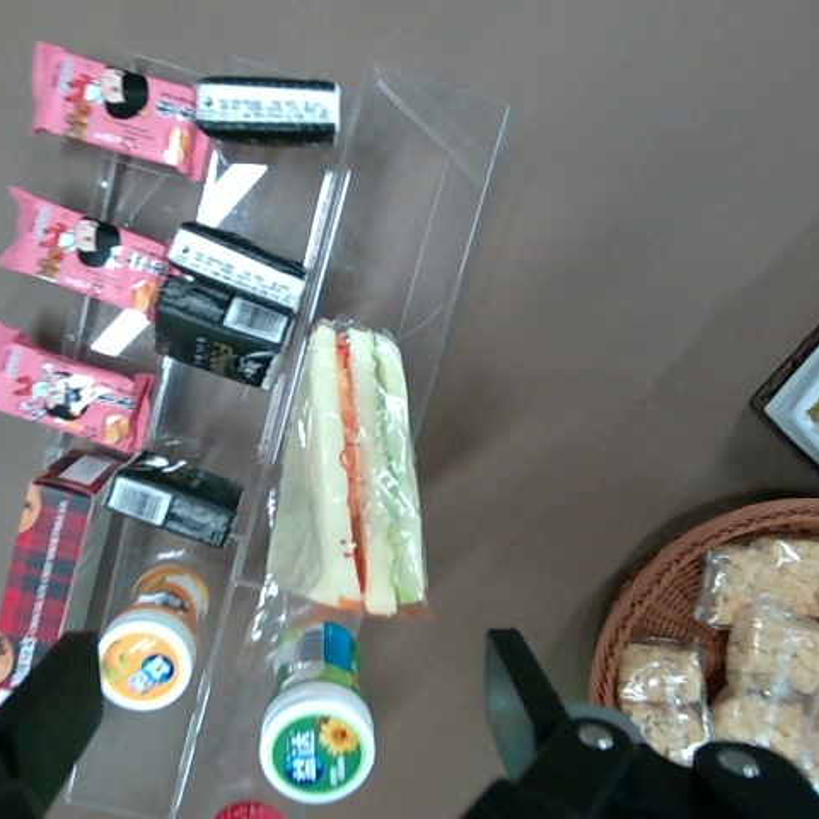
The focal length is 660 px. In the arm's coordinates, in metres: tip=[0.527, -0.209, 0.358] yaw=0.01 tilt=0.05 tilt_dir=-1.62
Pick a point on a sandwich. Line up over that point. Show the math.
Sandwich: pixel (345, 546)
Where the gripper would land: (320, 477)
Error right in the image ≈ 0.010 m
Error up in the image ≈ -0.023 m
Image right, in the arm's axes = (cos(yaw), sin(yaw)) = (cos(0.01), sin(0.01)) = (1.000, 0.010)
Image up, in the arm's axes = (-sin(yaw), cos(yaw)) = (-0.010, 1.000)
Move = error right * image right + error up * image up = 0.010 * (1.000, 0.010) + (-0.023) * (-0.010, 1.000) = (0.010, -0.023) m
Target = tip + move = (0.527, -0.209) + (0.010, -0.023) = (0.537, -0.232) m
Distance to move = sqrt(0.010^2 + (-0.023)^2) = 0.025 m
Lined up already (within 0.02 m)? 0.025 >= 0.02, so no
